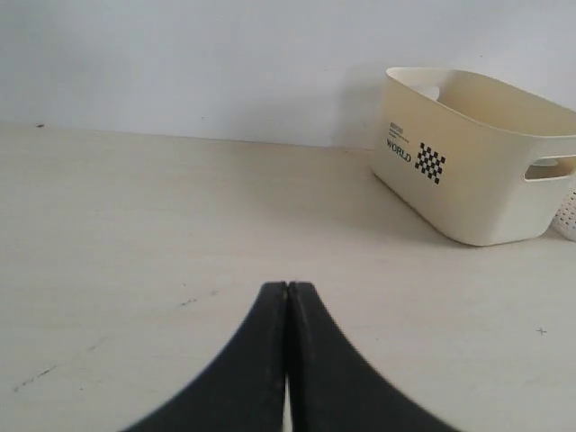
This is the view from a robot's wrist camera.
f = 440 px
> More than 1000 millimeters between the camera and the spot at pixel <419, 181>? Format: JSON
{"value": false}
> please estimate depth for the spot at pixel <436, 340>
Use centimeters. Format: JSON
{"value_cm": 37.6}
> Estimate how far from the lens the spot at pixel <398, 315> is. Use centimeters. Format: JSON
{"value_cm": 39.6}
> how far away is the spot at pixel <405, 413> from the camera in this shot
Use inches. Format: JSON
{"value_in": 2.5}
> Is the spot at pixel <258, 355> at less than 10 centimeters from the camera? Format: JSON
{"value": true}
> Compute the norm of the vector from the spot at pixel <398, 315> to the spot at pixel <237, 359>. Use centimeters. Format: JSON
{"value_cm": 34.4}
